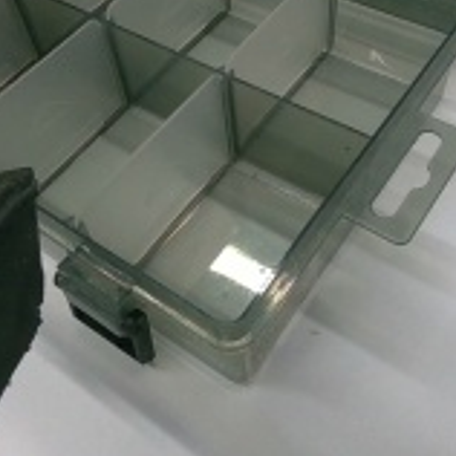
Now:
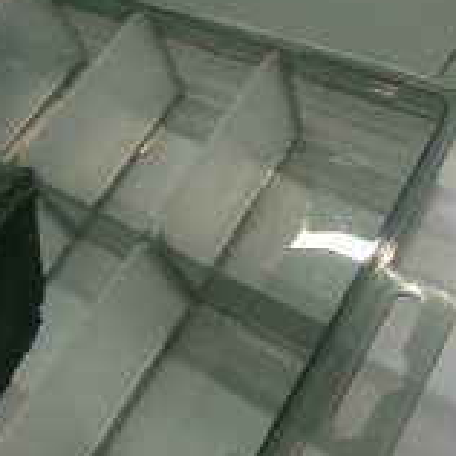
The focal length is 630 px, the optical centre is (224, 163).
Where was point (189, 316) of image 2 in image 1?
[227, 170]
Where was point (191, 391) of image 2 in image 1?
[228, 224]
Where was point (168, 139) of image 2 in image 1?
[213, 43]
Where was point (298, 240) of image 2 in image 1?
hidden
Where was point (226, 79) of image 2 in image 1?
[270, 0]
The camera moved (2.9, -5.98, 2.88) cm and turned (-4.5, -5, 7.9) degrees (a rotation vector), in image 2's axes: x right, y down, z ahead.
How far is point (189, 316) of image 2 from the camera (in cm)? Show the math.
Same point in image 1: (227, 170)
Lens distortion: small
Without the rotation = (227, 170) rotated by (4.5, 5, -7.9) degrees = (280, 116)
Disparity in y = 116 − 316 = -200 px
Pixels from centre = 116 − 163 = -47 px
Depth = (focal length × move down − pixels from centre × move ahead) / disparity = (630 × (-5.98) − (-47) × 2.88) / (-200) = (-3767.4 − (-135.36)) / (-200) = -3632.04 / (-200) = 18.2 cm
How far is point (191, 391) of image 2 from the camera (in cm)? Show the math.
Same point in image 1: (228, 224)
Lens distortion: small
Without the rotation = (228, 224) rotated by (4.5, 5, -7.9) degrees = (288, 170)
Disparity in y = 170 − 391 = -221 px
Pixels from centre = 170 − 163 = 7 px
Depth = (focal length × move down − pixels from centre × move ahead) / disparity = (630 × (-5.98) − 7 × 2.88) / (-221) = (-3767.4 − 20.16) / (-221) = -3787.56 / (-221) = 17.1 cm
